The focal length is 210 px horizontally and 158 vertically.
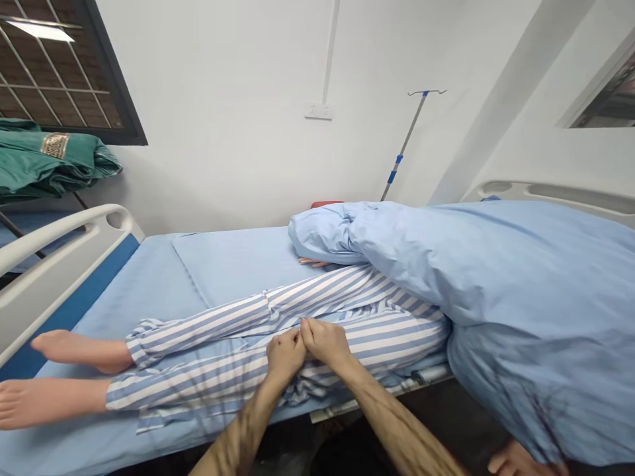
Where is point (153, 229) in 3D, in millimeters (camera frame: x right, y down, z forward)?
(-1124, -75, 1289)

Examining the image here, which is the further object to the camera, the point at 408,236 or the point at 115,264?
the point at 115,264

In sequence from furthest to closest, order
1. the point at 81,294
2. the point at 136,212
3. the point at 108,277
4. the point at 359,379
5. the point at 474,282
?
1. the point at 136,212
2. the point at 108,277
3. the point at 81,294
4. the point at 474,282
5. the point at 359,379

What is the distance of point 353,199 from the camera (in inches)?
64.26

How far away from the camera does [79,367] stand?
1.282ft

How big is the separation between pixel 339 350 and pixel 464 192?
170.0 centimetres

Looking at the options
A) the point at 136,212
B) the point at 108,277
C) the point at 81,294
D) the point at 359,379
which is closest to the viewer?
the point at 359,379

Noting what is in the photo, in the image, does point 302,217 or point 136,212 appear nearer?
point 302,217

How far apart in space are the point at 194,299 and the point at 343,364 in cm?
49.7

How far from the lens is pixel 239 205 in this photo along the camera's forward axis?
1.344 metres

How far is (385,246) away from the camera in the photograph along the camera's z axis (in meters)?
0.557

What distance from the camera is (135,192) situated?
114.5 centimetres

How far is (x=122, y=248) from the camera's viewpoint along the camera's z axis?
72.0 cm

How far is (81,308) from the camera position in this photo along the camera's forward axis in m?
0.502

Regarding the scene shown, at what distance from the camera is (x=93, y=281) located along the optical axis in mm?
559

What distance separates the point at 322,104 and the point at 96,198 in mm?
1507

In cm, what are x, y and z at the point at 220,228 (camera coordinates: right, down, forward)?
(-68.6, -8.6, 137.1)

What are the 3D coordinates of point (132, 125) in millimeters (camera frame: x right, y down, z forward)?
(-972, -777, 979)

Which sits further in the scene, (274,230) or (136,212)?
(136,212)

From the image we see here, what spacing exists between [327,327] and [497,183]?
172.6 cm

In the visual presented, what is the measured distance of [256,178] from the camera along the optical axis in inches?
50.91

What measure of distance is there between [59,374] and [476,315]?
0.866 m

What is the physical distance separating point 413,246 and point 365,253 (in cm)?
13.6
